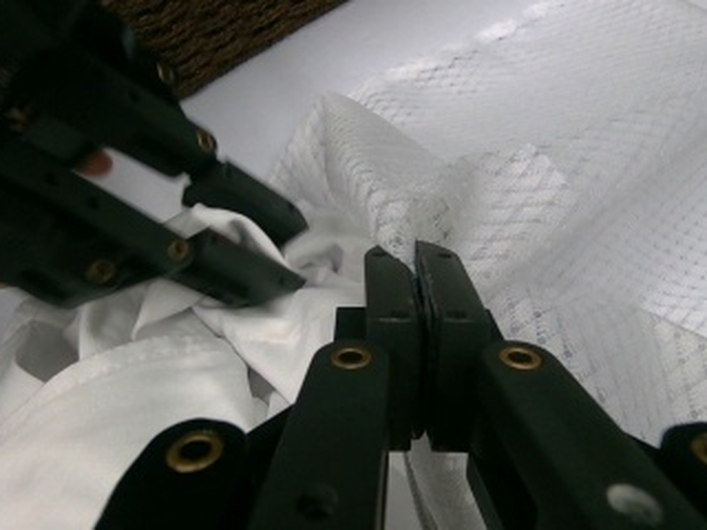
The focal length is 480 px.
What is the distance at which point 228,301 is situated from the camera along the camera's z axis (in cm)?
15.0

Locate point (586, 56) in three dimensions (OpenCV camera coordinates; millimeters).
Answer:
(128, -115, 259)

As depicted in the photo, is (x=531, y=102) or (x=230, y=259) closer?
(x=230, y=259)

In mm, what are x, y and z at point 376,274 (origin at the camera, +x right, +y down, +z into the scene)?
(5, 2, 94)

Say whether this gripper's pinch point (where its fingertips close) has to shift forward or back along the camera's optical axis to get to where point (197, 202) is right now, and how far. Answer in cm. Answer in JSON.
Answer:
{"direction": "forward", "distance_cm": 4.6}

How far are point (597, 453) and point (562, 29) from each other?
28.2 cm

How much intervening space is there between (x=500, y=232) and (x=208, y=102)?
0.658ft

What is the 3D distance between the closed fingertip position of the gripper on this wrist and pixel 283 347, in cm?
5.5

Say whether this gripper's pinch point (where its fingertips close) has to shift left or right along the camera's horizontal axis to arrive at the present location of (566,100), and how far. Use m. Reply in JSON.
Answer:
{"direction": "right", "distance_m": 0.100}

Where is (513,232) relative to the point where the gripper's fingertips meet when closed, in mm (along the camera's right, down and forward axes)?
(36, -18, 28)

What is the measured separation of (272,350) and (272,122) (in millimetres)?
150

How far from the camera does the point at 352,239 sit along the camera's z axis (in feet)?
0.521

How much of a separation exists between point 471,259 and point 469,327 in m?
0.064

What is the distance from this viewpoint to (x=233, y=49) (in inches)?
10.67

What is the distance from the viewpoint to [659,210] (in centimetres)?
19.5

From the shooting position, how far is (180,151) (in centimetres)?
14.7

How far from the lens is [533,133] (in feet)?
0.789

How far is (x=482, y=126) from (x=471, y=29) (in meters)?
0.074

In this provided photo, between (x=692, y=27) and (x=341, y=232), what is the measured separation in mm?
242

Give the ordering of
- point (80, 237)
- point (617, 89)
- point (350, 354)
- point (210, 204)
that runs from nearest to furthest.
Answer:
1. point (350, 354)
2. point (80, 237)
3. point (210, 204)
4. point (617, 89)

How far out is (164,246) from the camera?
0.129 metres

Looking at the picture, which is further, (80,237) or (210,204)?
(210,204)

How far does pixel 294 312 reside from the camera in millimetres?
155

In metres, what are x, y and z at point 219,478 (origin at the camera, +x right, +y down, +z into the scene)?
(-0.015, 0.024, 0.054)

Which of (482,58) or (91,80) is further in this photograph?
(482,58)

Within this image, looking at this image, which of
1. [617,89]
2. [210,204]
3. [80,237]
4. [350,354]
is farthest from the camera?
[617,89]

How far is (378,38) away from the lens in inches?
11.05
